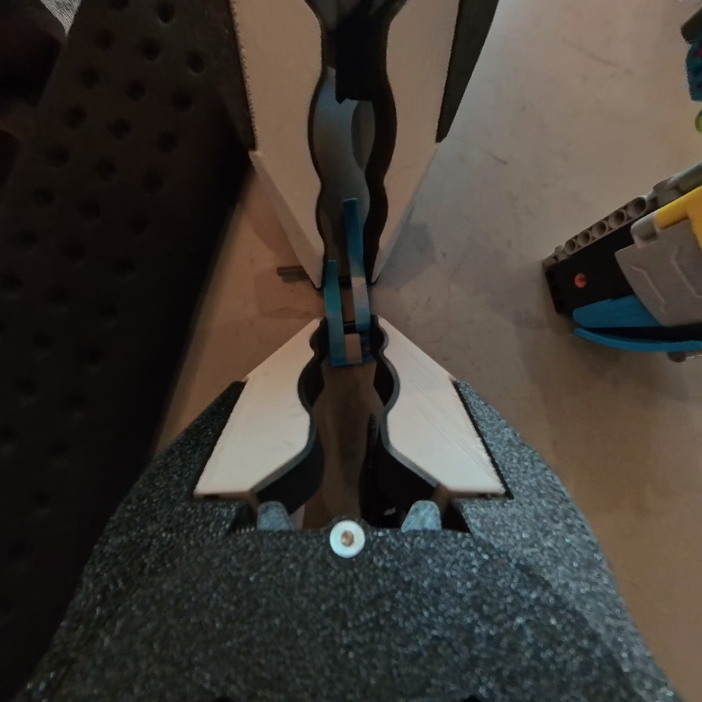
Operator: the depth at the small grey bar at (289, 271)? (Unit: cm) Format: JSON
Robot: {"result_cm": 15.8}
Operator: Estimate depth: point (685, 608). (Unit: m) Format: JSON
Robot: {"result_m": 0.146}
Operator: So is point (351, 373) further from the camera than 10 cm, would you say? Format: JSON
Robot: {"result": true}
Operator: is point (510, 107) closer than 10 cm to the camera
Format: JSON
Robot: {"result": false}
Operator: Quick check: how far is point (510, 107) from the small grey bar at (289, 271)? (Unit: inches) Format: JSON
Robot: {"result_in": 6.2}
